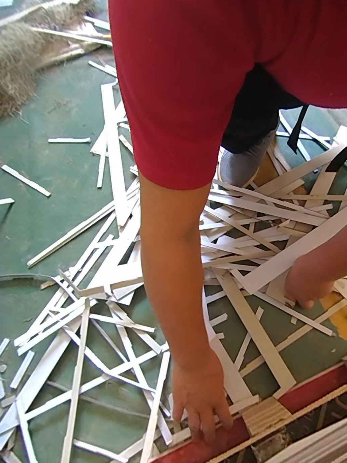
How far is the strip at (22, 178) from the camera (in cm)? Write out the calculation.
Edge pixels: (0, 165), (50, 196)
Actual span ≈ 14.8 cm
Apparent span = sqrt((50 - 0)^2 + (196 - 165)^2) = 59 px
Focal length ≈ 230 px
Depth = focal length * actual span / apparent span = 230 * 14.8 / 59 = 57.7 cm
